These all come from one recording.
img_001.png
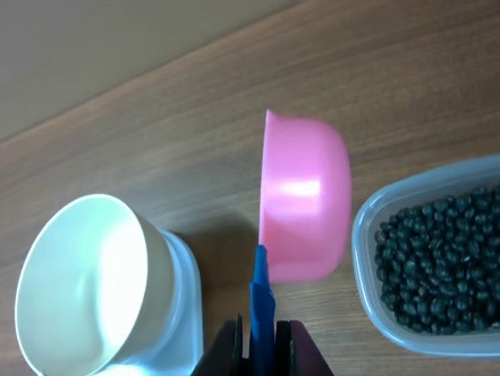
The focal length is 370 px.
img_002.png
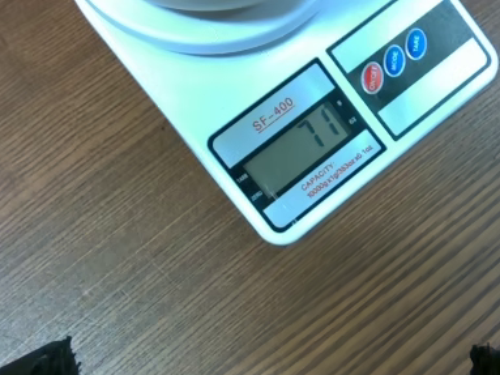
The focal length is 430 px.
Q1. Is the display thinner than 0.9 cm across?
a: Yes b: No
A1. b

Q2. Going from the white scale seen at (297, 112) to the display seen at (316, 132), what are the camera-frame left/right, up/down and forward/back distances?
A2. right: 0.9 cm, down: 0.9 cm, forward: 0.1 cm

